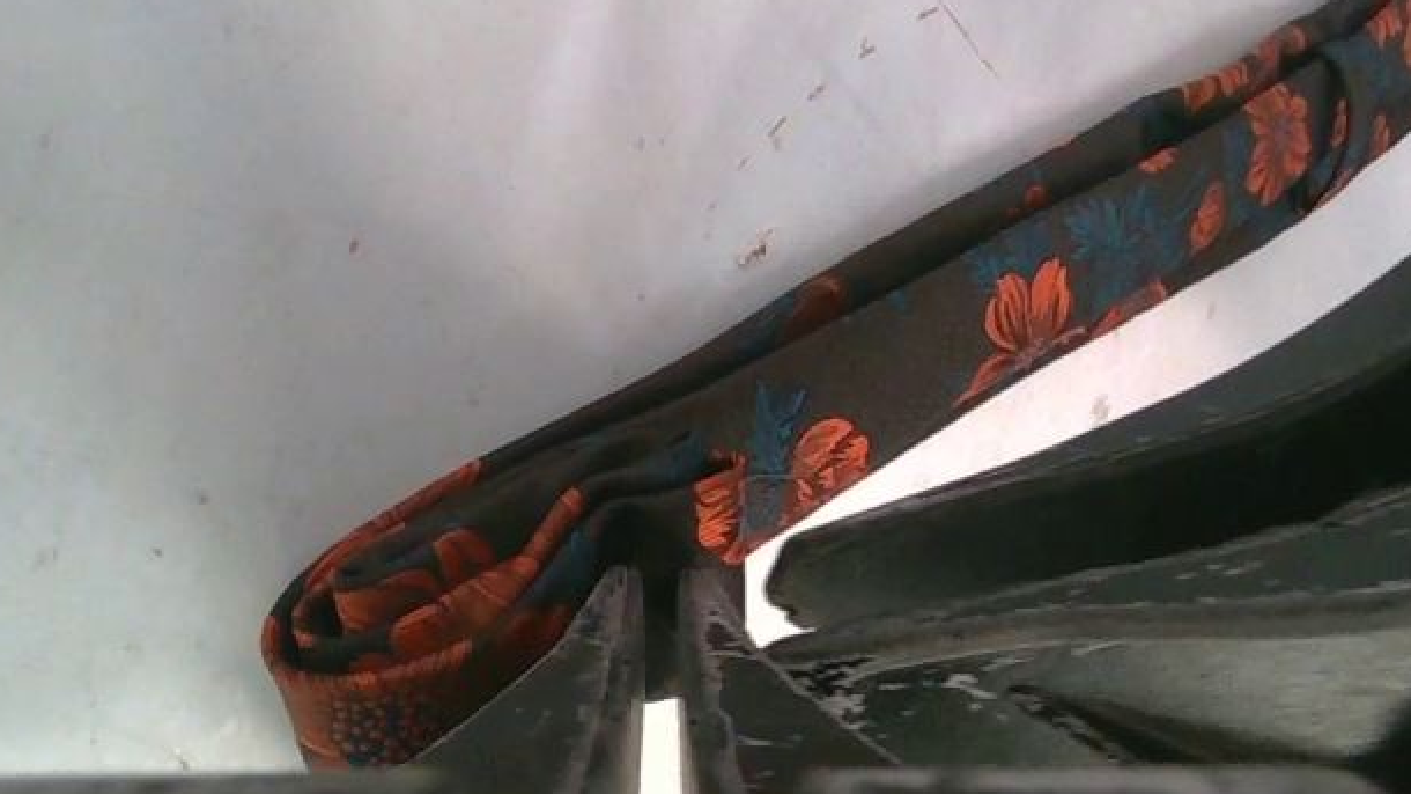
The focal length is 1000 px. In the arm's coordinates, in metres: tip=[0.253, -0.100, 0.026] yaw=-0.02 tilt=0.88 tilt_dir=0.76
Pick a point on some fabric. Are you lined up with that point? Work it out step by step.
Fabric: pixel (681, 468)
Where the gripper would land if lowered straight down: (654, 588)
Offset right in the image ≈ 0.006 m
Offset up in the image ≈ 0.018 m
Image right, in the arm's axes = (cos(yaw), sin(yaw)) = (cos(-0.02), sin(-0.02)) = (1.000, -0.020)
Image up, in the arm's axes = (-sin(yaw), cos(yaw)) = (0.020, 1.000)
Move = offset right × image right + offset up × image up = 0.006 × (1.000, -0.020) + 0.018 × (0.020, 1.000) = (0.006, 0.018) m
Goal = tip + move = (0.253, -0.100) + (0.006, 0.018) = (0.259, -0.082) m
Distance to move = √(0.006² + 0.018²) = 0.019 m
Lined up (within 0.02 m)? 0.019 < 0.02, so yes
